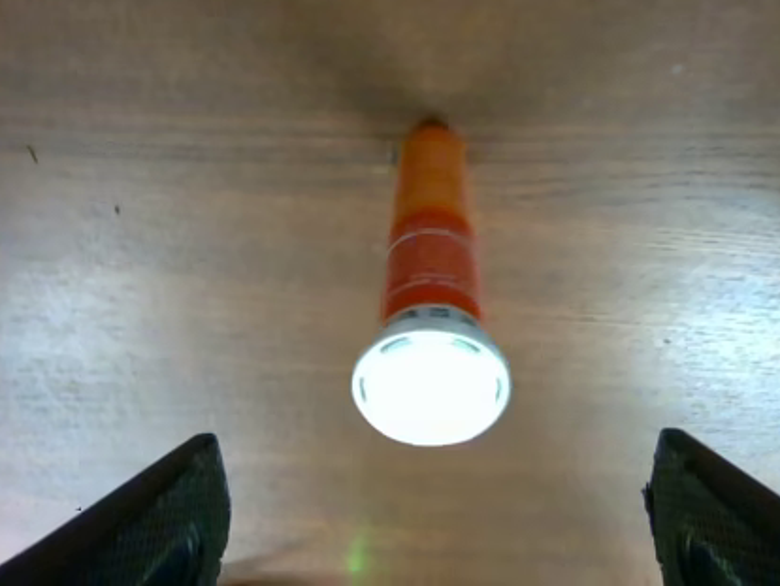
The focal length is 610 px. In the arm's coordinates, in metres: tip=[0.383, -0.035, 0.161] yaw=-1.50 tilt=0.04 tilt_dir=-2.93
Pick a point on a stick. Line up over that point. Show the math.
Stick: at (430, 315)
Where the gripper would land: (440, 276)
Gap right in the image ≈ -0.001 m
Gap up in the image ≈ -0.003 m
Image right, in the arm's axes = (cos(yaw), sin(yaw)) = (cos(-1.50), sin(-1.50)) = (0.071, -0.997)
Image up, in the arm's axes = (-sin(yaw), cos(yaw)) = (0.997, 0.071)
Move = gap right × image right + gap up × image up = -0.001 × (0.071, -0.997) + (-0.003) × (0.997, 0.071) = (-0.003, 0.001) m
Goal = tip + move = (0.383, -0.035) + (-0.003, 0.001) = (0.380, -0.034) m
Distance to move = √((-0.003)² + 0.001²) = 0.003 m
Lined up already (within 0.02 m)? 0.003 < 0.02, so yes
